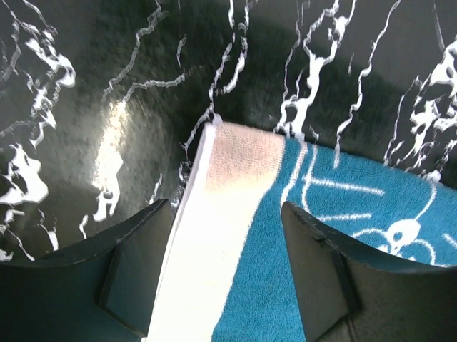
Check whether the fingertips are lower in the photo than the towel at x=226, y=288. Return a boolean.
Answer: false
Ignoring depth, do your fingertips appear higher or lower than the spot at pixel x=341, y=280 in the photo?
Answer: higher
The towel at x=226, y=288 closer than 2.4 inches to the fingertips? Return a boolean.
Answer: false
